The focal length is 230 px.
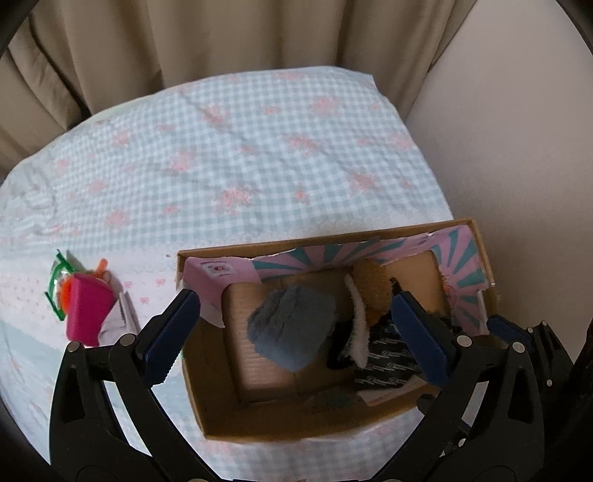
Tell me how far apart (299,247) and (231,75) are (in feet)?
1.257

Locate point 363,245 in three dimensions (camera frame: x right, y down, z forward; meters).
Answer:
(0.061, 0.016, 0.206)

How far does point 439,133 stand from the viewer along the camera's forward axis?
471 millimetres

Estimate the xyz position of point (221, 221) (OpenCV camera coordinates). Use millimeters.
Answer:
(-102, -10, 295)

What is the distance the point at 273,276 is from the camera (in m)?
0.244

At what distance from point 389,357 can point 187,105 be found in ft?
1.564

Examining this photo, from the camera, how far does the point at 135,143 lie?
12.73 inches

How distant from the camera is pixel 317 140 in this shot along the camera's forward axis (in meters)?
0.352

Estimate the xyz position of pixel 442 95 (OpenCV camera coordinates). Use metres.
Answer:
(0.363, -0.332, 0.414)

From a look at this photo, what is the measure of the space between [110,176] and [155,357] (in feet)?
1.359

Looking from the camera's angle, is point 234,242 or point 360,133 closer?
point 234,242

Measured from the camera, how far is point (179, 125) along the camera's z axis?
0.331 m

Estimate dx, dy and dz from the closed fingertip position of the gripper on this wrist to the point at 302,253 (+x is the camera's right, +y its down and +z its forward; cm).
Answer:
(0.5, -1.3, 7.2)

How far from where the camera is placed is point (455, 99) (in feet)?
1.249

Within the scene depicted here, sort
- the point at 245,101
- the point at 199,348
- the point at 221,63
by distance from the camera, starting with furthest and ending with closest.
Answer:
the point at 221,63
the point at 245,101
the point at 199,348

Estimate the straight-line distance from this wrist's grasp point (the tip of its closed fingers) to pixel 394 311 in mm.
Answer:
57

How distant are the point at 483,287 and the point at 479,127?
1.216ft

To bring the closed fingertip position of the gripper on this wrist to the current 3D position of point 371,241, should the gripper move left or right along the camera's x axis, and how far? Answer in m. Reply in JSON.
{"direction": "right", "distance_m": 0.067}

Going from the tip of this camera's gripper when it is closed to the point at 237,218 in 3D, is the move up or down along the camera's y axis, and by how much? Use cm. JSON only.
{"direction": "up", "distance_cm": 4.8}

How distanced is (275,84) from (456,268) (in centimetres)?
41.0

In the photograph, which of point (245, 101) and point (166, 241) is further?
point (245, 101)

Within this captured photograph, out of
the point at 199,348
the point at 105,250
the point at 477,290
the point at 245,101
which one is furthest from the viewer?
the point at 245,101

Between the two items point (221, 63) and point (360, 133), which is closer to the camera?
point (360, 133)

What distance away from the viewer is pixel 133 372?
4.6cm

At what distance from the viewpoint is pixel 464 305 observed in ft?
0.697

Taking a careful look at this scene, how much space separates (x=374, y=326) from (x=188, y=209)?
11.08 inches

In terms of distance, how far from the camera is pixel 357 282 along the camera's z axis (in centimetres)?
23.3
